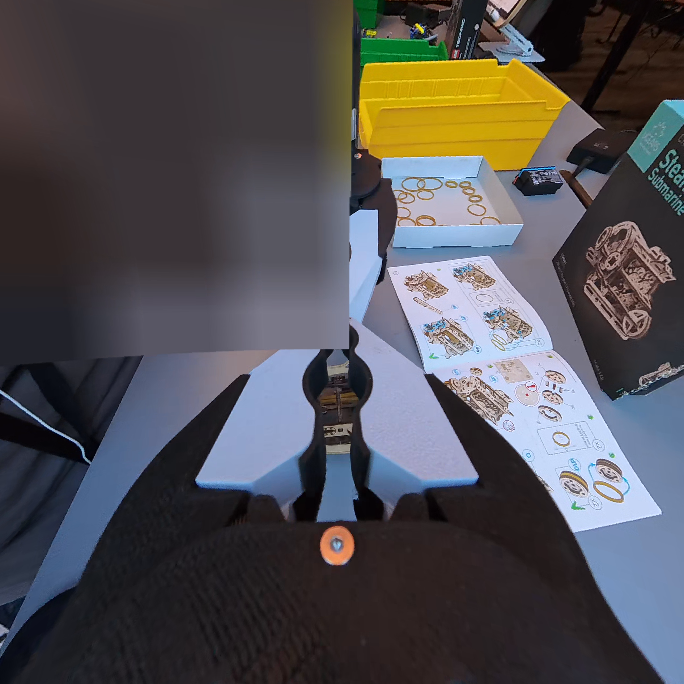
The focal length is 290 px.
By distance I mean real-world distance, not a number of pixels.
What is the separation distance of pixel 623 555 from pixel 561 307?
0.793 feet

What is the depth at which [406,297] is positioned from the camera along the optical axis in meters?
0.352

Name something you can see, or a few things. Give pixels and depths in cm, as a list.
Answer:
- instruction booklet [521, 390]: 28.0 cm

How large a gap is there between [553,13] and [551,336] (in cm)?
450.7

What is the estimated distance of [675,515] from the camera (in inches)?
8.82

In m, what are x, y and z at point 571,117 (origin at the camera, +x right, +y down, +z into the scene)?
(0.515, -0.504, 0.652)

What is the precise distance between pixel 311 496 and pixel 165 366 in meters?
0.201

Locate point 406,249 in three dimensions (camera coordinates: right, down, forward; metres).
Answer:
(0.090, -0.129, 0.403)

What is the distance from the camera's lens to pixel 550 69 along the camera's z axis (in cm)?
304.2

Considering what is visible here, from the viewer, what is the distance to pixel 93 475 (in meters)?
0.248

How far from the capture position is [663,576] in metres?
0.205

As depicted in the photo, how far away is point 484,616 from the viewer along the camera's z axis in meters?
0.042

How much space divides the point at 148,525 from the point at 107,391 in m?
0.322

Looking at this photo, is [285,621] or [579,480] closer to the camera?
[285,621]

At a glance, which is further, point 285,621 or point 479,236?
point 479,236

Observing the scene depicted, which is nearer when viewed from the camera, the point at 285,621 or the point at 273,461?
the point at 285,621

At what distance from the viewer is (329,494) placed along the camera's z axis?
23.7cm

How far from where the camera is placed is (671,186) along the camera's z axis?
0.753ft
